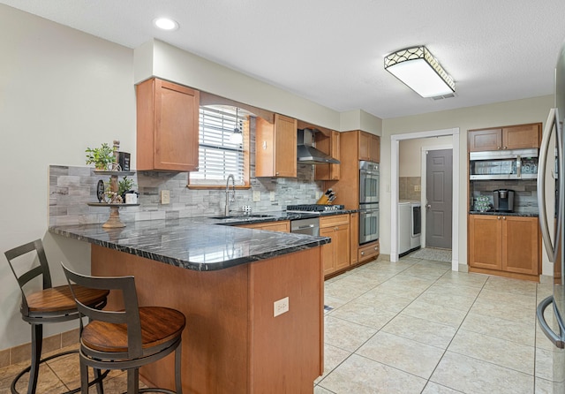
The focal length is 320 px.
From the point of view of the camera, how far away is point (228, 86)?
3324 millimetres

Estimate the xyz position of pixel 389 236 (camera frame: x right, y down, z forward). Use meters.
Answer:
(1.86, 0.68, 5.48)

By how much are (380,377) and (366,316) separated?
1003 millimetres

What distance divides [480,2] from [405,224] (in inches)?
167

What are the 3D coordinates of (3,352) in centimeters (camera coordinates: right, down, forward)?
(-191, 107, 217)

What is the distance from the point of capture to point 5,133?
2.18 m

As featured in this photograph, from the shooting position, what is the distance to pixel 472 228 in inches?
185

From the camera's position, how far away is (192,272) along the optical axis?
5.32ft

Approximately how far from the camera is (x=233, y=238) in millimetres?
1827

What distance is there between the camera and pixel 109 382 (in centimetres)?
200

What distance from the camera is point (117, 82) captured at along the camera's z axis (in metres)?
2.80

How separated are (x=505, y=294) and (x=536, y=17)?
9.56 feet

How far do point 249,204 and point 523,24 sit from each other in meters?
3.14

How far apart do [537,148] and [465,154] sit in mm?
846

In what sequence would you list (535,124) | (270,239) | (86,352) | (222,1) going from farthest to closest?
(535,124) → (222,1) → (270,239) → (86,352)

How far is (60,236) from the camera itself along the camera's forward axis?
8.05ft

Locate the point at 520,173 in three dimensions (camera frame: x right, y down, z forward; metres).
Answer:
(3.32, -0.33, 4.42)

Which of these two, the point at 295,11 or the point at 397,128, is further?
the point at 397,128

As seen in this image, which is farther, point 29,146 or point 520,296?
point 520,296

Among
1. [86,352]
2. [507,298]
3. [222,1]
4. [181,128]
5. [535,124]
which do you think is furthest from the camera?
[535,124]

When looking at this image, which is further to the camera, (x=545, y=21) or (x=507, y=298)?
(x=507, y=298)

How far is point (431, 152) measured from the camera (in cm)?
683

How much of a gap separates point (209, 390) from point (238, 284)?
604mm
